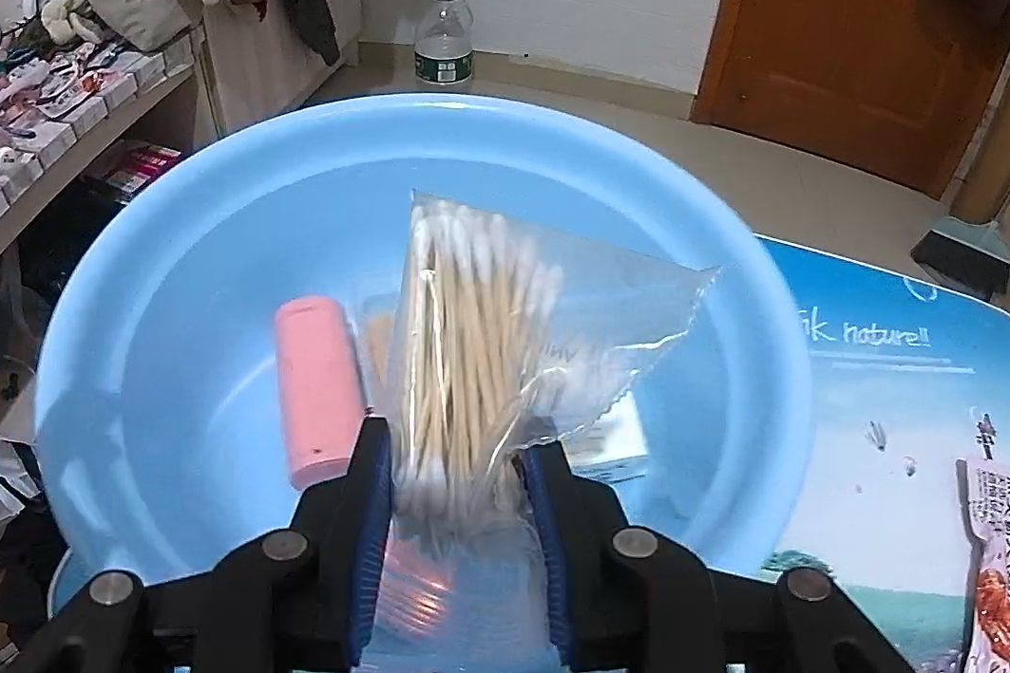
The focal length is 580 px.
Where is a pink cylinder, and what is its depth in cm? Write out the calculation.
Location: (316, 390)
Opposite edges: (279, 397), (361, 384)
Size in pixels = √((361 − 279)² + (397 − 384)²) = 83 px
Actual size ≈ 3.5 cm
Depth = focal length × actual size / size in pixels = 580 × 3.5 / 83 = 24.5 cm
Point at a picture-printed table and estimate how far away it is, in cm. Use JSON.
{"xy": [920, 381], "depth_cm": 27.0}
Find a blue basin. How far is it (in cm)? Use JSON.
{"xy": [150, 352], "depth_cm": 19.9}
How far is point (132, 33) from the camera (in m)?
0.795
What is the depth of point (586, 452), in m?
0.213
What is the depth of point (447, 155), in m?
0.272
